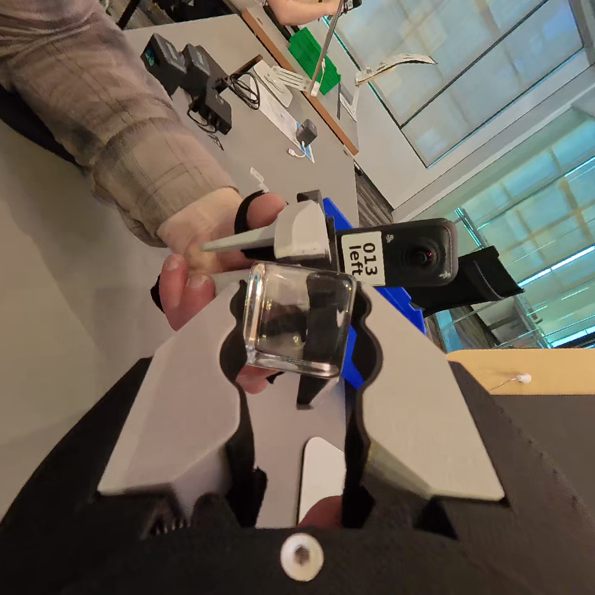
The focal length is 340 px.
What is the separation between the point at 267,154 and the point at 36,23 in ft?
2.23

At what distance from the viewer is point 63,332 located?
258mm

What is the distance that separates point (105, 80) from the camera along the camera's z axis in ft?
1.00

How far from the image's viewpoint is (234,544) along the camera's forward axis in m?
0.05

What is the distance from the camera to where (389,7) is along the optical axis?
13.569ft

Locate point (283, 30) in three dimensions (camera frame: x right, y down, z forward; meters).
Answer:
(-0.071, -1.320, 1.827)

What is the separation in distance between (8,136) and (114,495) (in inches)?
15.03

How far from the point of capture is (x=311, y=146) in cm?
130.9

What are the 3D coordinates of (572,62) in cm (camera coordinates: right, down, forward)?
(325.5, -275.1, 428.6)

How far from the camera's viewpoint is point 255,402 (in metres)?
0.36

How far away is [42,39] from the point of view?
0.29 meters

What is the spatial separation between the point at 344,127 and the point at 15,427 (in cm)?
191.8

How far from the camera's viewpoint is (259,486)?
303 millimetres

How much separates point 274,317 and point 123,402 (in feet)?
0.19

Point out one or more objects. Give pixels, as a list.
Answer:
- clear acrylic cube [300, 325]
